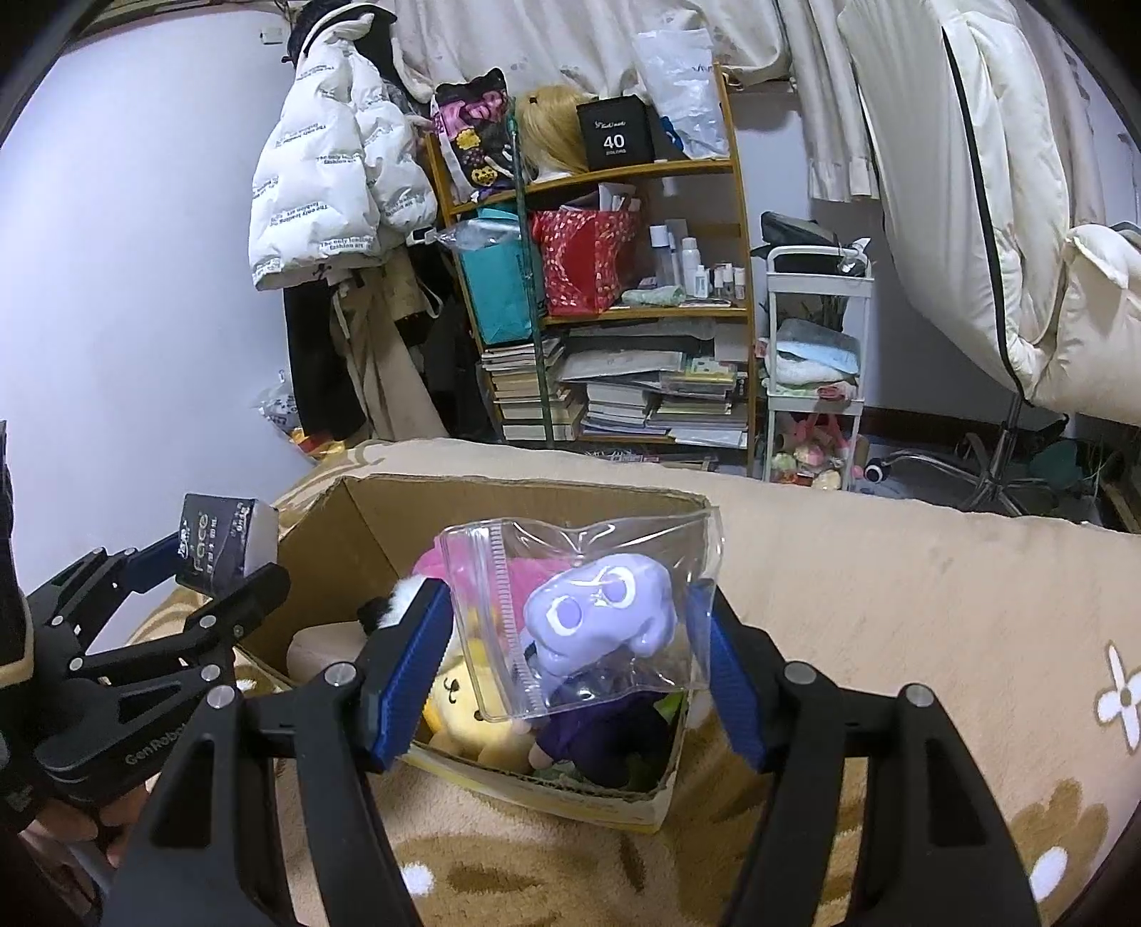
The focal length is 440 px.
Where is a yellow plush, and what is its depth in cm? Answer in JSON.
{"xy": [464, 710], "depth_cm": 19.9}
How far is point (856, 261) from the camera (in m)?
0.557
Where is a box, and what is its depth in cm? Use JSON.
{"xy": [343, 528], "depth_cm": 28.1}
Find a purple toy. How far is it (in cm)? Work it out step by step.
Position in the image: (592, 614)
Edges: (534, 641), (672, 589)
Span in pixels = √((672 - 534)² + (641 - 589)²) = 147 px
True span ≈ 4.0 cm
Depth = focal length · true span / span in pixels = 440 · 4.0 / 147 = 12.0 cm
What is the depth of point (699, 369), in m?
0.978
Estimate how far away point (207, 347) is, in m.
0.884
